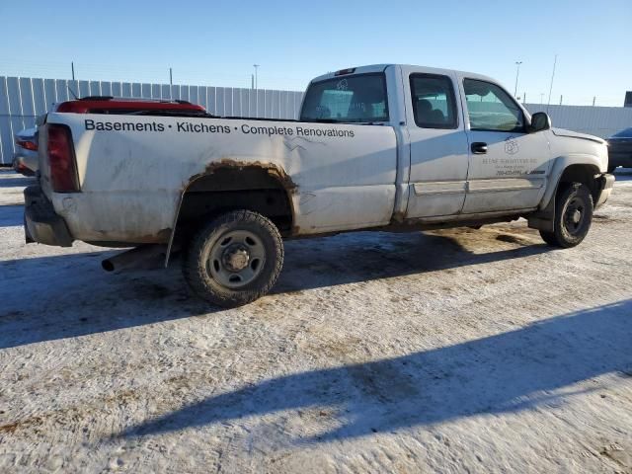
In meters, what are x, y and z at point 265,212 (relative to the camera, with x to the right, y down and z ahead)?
(-0.45, -0.22, 4.15)

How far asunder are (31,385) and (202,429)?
3.69 feet

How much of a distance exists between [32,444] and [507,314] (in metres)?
3.32

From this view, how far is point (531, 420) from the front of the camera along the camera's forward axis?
2406 mm

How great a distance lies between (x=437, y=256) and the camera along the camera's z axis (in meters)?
5.55

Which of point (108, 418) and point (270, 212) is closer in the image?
point (108, 418)

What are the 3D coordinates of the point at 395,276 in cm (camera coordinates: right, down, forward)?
(81, 41, 475)

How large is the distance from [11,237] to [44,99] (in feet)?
37.8

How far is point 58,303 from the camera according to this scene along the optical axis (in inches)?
151

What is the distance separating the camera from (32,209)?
11.2 feet

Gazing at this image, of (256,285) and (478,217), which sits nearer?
(256,285)

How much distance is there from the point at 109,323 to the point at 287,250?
258 centimetres

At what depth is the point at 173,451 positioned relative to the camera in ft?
7.00

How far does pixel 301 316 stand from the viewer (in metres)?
3.71

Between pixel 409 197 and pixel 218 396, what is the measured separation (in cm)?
261

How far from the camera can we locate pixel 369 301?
405 cm

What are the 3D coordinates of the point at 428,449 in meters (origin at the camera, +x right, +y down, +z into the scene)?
(0.52, 0.99, 2.17)

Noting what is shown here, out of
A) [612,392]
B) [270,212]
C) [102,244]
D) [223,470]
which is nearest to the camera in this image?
[223,470]

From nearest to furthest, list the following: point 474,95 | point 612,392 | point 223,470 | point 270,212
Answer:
point 223,470
point 612,392
point 270,212
point 474,95

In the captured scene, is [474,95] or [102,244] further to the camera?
[474,95]

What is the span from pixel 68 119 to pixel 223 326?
178 centimetres

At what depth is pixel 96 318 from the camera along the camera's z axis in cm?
358

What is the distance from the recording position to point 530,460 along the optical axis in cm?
211
